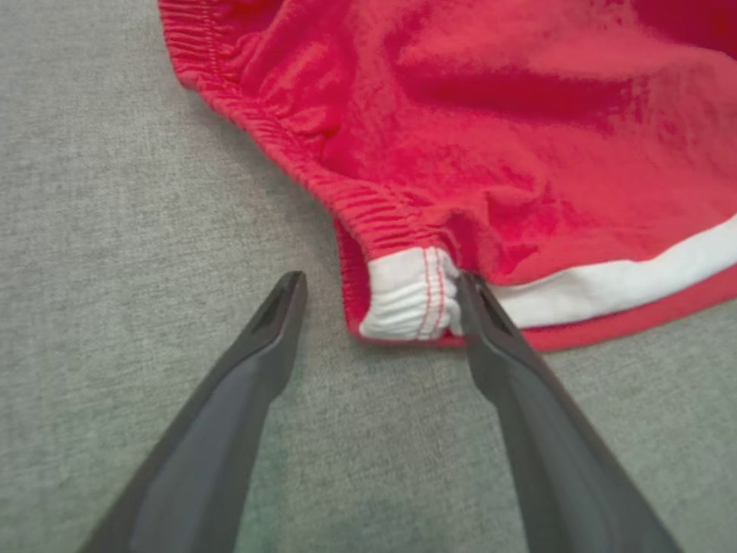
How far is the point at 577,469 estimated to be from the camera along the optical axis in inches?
2.30

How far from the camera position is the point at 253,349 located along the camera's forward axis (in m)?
0.08

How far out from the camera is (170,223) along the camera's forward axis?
0.11 m

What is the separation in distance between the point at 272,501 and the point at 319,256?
64 mm

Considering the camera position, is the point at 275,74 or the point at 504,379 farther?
the point at 275,74

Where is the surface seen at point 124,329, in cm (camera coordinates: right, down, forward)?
(-6.3, 1.4, 9.6)

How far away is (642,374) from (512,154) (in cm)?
8.2

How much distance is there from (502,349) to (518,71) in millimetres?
92

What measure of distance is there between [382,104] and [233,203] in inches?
2.28

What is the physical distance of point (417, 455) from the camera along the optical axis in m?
0.10

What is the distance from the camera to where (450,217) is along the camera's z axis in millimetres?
104

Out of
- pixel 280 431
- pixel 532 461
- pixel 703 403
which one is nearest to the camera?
pixel 532 461

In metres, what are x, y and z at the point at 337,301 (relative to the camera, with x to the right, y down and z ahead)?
(-0.009, 0.007, 0.108)

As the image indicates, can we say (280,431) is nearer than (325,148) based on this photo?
Yes

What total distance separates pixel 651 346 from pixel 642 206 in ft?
0.17

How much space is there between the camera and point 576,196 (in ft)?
0.43

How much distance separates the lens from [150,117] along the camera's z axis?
0.421ft

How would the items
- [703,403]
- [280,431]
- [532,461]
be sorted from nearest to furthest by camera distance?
[532,461] → [280,431] → [703,403]

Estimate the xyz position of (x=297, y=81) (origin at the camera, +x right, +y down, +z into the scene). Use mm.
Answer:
(-24, -66, 122)

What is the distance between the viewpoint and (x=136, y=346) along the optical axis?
9.5 centimetres

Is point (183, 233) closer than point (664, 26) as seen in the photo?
Yes

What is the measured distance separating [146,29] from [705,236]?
0.769 ft

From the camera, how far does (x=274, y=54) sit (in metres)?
0.12
